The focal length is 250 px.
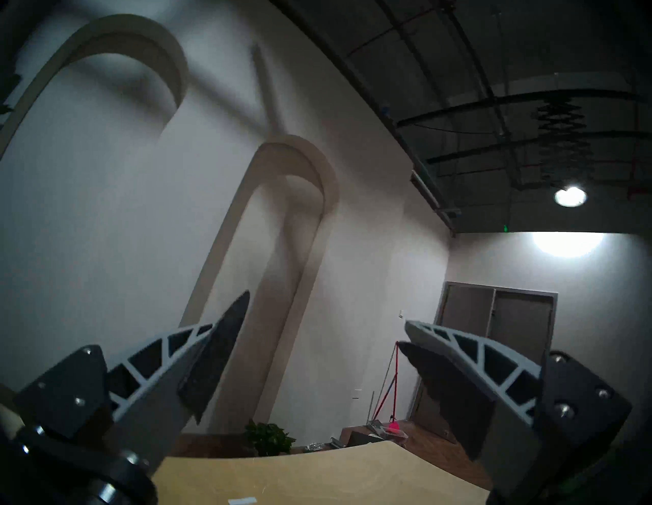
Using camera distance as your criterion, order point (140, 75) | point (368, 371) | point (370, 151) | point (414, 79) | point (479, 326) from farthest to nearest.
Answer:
point (414, 79), point (479, 326), point (368, 371), point (370, 151), point (140, 75)

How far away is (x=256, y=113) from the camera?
1.520m

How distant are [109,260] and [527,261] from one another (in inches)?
168.83

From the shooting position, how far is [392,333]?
289.8 centimetres

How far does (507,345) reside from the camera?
111.42 inches

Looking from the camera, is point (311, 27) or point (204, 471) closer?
point (204, 471)

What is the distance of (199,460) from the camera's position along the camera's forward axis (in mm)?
344

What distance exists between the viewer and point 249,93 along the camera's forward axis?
1.477m

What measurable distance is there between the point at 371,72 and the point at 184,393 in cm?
473.2

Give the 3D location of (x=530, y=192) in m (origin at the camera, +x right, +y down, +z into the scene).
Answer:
(3.931, -1.145, 4.166)

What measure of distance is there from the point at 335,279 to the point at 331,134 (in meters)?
1.171

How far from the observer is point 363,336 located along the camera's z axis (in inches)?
88.79

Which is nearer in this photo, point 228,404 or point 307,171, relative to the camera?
point 228,404

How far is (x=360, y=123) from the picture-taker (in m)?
2.183

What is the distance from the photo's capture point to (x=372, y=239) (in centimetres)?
232.0

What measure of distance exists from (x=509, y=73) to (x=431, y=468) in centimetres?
456.9

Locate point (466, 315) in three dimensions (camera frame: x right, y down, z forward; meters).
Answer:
(2.033, 0.893, 3.332)

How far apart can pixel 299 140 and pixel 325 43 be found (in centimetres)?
91.5

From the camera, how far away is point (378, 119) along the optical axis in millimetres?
2363

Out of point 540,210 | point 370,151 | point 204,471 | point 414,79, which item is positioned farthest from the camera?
point 540,210

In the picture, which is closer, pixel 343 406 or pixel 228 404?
pixel 228 404

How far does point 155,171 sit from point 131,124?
0.389 m

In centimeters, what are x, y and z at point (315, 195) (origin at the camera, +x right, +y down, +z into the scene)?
(-5.9, -48.6, 210.6)
